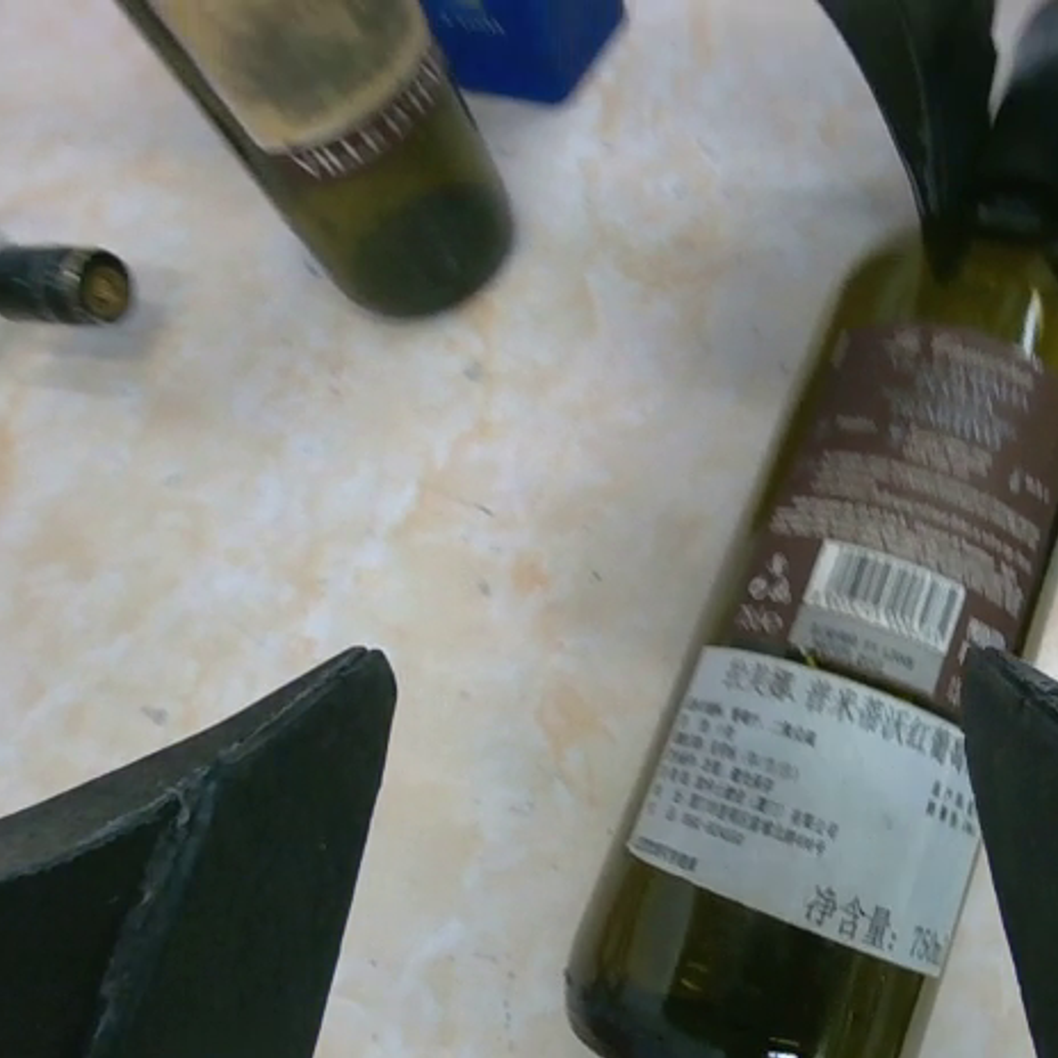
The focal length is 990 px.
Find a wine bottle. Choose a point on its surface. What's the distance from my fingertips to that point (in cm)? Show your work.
Where the fingertips would meet: pixel (672, 675), depth ≈ 14.9 cm
Wine bottle: pixel (760, 947), depth ≈ 17.4 cm
Forward = object depth - fingertip depth = 17.4 - 14.9 = 2.5 cm
Right of the fingertips ≈ 1.6 cm
Down from the fingertips ≈ 5.1 cm
Distance = sqrt(forward^2 + right^2 + down^2) = sqrt(2.5^2 + 1.6^2 + 5.1^2) = 5.9 cm
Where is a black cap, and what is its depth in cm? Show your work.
Location: (49, 283)
Opposite edges: (58, 247), (58, 322)
Size in pixels = 322 - 247 = 75 px
Physical size ≈ 2.7 cm
Distance from the camera = focal length * physical size / size in pixels = 990 * 2.7 / 75 = 35.6 cm
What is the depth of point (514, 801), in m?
0.28
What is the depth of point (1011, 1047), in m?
0.22
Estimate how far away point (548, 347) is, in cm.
34.6
